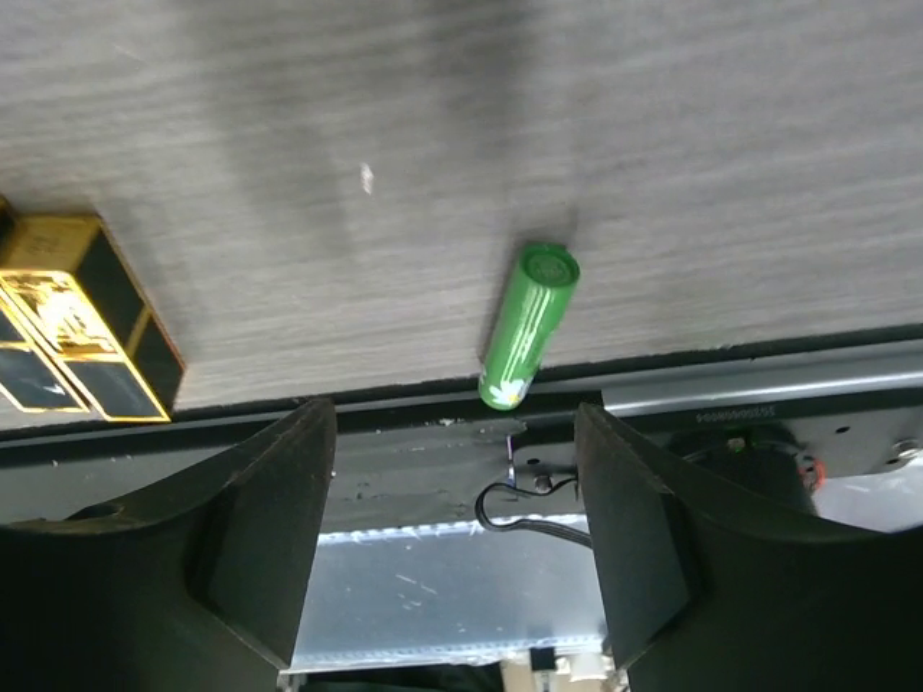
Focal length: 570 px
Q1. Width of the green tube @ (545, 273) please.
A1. 1.7 centimetres.

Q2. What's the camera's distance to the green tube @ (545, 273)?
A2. 16.5 centimetres.

